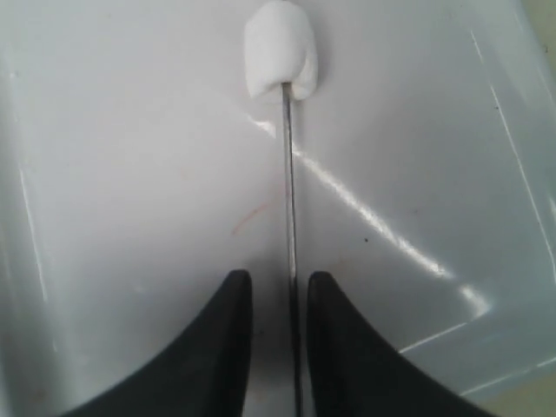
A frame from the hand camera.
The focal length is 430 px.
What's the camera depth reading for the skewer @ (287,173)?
That's 131 millimeters.
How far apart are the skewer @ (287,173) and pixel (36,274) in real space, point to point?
That's roughly 75 millimeters.
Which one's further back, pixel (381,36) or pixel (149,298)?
That's pixel (381,36).
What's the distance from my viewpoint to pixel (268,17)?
Roughly 137 millimeters.
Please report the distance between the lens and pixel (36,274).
116 millimeters from the camera.
